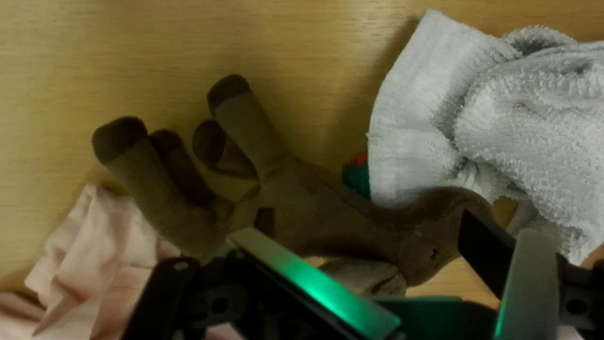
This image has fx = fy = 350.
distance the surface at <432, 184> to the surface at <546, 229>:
11.3 cm
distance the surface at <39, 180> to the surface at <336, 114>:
22.2 cm
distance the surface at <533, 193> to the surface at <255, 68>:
20.0 cm
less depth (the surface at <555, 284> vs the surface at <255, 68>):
the surface at <555, 284>
